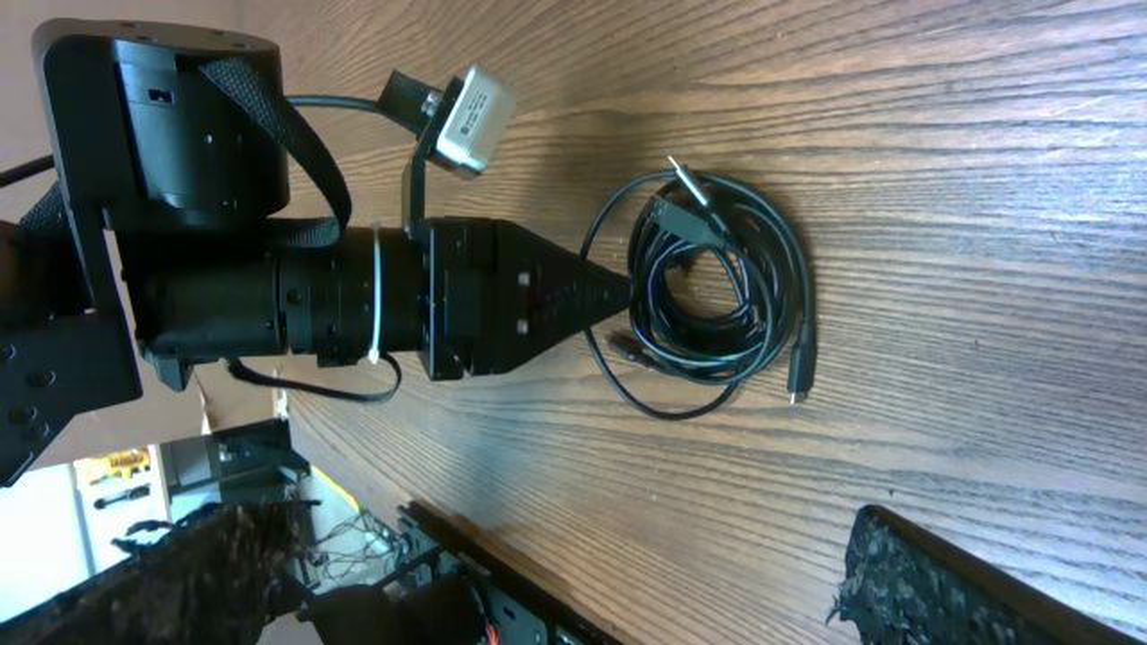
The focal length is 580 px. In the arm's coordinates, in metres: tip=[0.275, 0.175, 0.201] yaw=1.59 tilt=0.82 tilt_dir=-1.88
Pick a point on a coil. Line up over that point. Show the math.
Coil: at (672, 294)
Where the gripper would land: (931, 336)
Error right in the picture ≈ -0.132 m
Error up in the picture ≈ 0.004 m
Picture right, in the arm's axes = (cos(yaw), sin(yaw)) = (cos(1.59), sin(1.59)) = (-0.019, 1.000)
Picture up, in the arm's axes = (-sin(yaw), cos(yaw)) = (-1.000, -0.019)
Move = error right × picture right + error up × picture up = -0.132 × (-0.019, 1.000) + 0.004 × (-1.000, -0.019) = (-0.001, -0.132) m
Goal = tip + move = (0.275, 0.175) + (-0.001, -0.132) = (0.274, 0.043) m
Length of the move = √((-0.001)² + (-0.132)²) = 0.132 m
Lined up already (within 0.02 m)? 0.132 ≥ 0.02, so no
